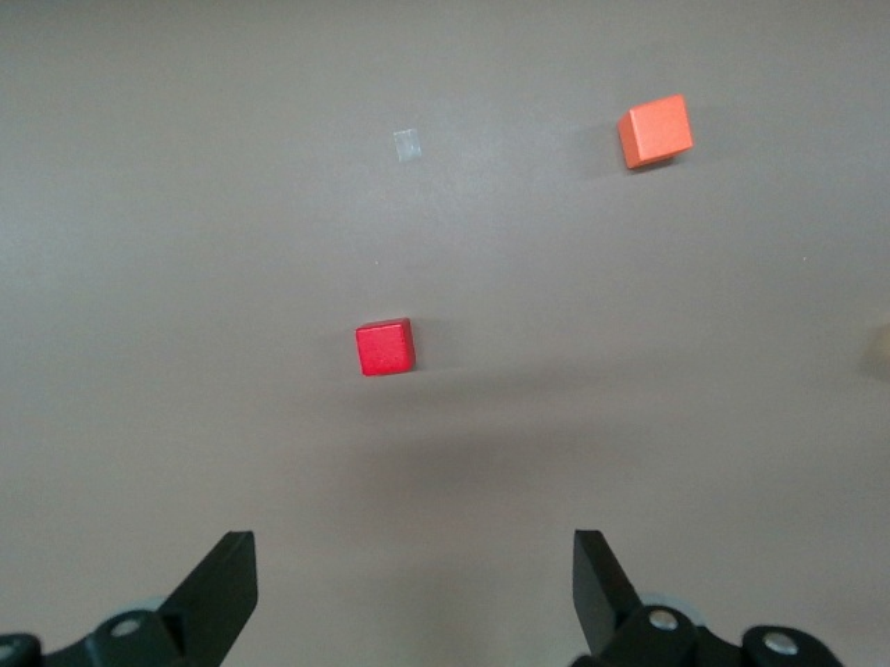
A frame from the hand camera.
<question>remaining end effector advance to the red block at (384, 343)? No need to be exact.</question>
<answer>Looks like 382 millimeters.</answer>
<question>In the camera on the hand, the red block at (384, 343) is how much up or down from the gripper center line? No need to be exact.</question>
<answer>Approximately 25 millimeters up.</answer>
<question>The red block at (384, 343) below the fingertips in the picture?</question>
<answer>No.</answer>
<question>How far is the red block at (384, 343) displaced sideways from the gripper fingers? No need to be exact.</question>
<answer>Maybe 55 millimeters to the left.</answer>
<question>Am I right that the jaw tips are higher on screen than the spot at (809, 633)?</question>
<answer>Yes.</answer>
